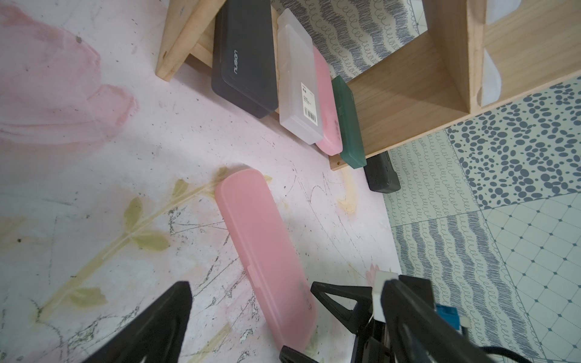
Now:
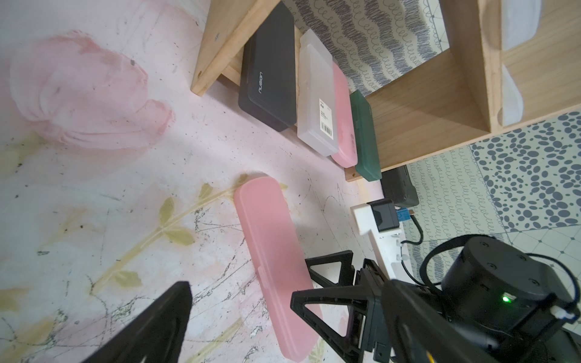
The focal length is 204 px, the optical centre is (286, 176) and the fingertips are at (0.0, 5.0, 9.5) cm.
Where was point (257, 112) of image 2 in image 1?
[234, 96]
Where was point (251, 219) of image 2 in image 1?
[236, 215]
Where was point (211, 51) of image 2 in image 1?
[177, 27]
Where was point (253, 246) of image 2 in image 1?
[240, 243]
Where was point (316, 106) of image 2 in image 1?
[298, 91]
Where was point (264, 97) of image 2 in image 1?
[240, 79]
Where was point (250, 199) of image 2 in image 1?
[233, 194]
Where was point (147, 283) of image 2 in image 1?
[113, 299]
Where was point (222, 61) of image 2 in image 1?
[190, 37]
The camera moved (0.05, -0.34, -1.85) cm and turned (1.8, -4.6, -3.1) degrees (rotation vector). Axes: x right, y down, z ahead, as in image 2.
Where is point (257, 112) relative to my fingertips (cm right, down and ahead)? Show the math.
Same point in image 1: (234, 96)
Lens distortion: small, but non-square pixels can throw off triangulation
Depth by eye ≈ 22.6 cm
Right of the camera ≈ -3.3 cm
Down from the camera ≈ -6.6 cm
From the fingertips = (right, down, depth) − fingertips = (-3.3, -6.6, 22.6) − (0.0, 5.0, 9.5) = (-3.3, -11.6, 13.1) cm
Would closing now pinch that exact spot? no
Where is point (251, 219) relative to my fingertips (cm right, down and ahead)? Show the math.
Same point in image 1: (236, 215)
Lens distortion: small
With the camera's turn undone = (236, 215) rotated by (-1.8, 4.6, 3.1) degrees = (251, 219)
Parallax in x = 251 − 251 = 0 px, too small to triangulate
Depth by eye ≈ 25.2 cm
Right of the camera ≈ -4.3 cm
Down from the camera ≈ 4.9 cm
From the fingertips = (right, down, depth) − fingertips = (-4.3, 4.9, 25.2) − (0.0, 5.0, 9.5) = (-4.3, -0.1, 15.7) cm
Would closing now pinch that exact spot? no
